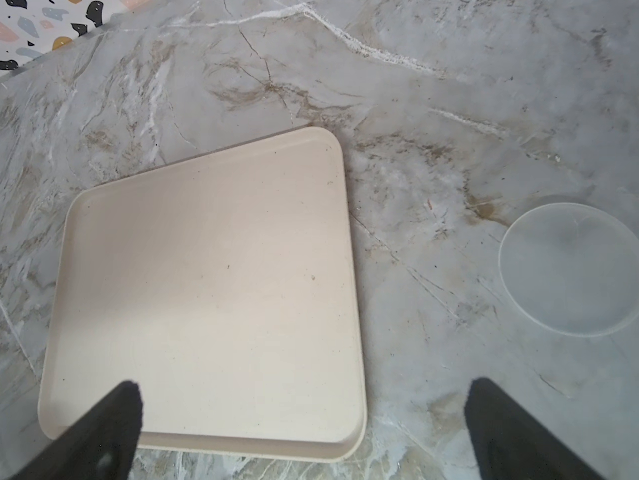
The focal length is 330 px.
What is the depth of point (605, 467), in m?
0.206
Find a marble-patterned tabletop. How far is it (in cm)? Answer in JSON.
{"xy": [454, 65], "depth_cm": 30.5}
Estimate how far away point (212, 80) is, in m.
0.419
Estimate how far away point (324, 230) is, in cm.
31.0
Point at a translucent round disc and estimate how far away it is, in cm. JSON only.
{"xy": [575, 270], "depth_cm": 22.9}
